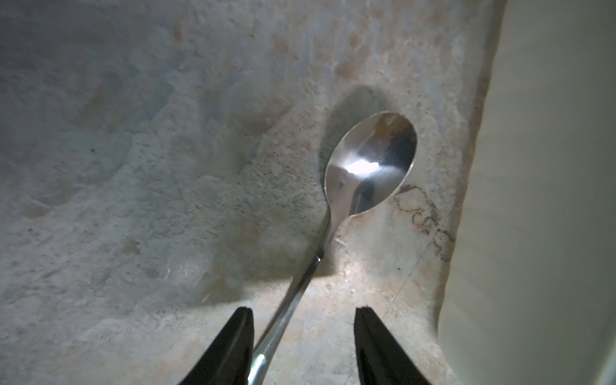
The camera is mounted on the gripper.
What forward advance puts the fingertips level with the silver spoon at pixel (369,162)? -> 0.028 m
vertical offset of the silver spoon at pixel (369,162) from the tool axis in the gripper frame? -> 0.057 m up
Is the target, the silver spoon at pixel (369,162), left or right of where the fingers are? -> Right
